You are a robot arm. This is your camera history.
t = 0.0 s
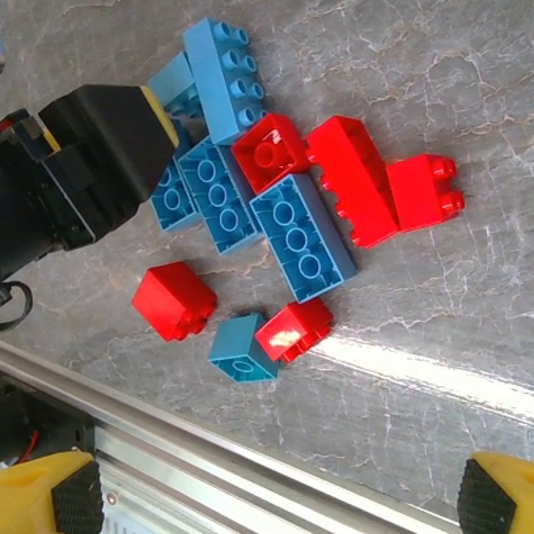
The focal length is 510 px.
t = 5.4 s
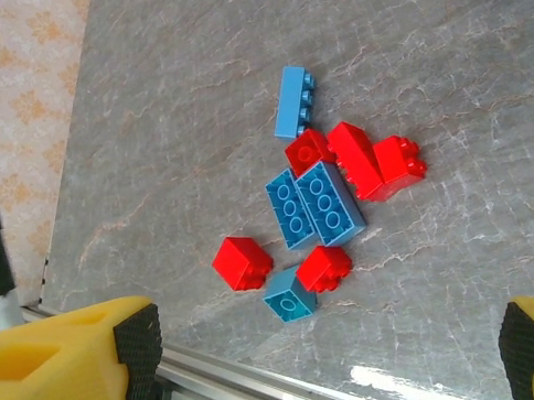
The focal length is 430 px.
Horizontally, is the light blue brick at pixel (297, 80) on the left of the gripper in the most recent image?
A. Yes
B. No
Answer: A
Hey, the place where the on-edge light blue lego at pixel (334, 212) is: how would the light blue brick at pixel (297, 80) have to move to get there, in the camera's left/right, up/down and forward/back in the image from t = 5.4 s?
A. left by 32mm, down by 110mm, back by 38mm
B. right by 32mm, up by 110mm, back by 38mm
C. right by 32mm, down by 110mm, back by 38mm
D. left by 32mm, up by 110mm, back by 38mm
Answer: C
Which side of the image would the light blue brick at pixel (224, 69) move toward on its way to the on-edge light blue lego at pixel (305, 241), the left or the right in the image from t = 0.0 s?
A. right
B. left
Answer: A
